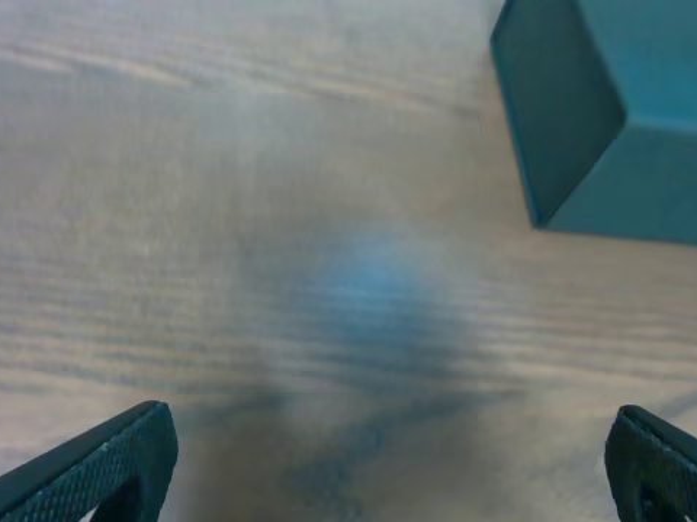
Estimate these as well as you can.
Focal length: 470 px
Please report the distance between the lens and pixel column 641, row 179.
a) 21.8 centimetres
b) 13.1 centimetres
a
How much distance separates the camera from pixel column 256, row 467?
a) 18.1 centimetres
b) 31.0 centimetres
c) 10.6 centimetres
a
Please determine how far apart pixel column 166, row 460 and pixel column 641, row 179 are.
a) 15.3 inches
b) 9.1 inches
b
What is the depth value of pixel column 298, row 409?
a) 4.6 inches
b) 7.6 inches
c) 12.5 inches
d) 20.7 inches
b
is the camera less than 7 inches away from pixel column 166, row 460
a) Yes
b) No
a
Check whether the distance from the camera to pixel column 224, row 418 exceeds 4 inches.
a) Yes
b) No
a
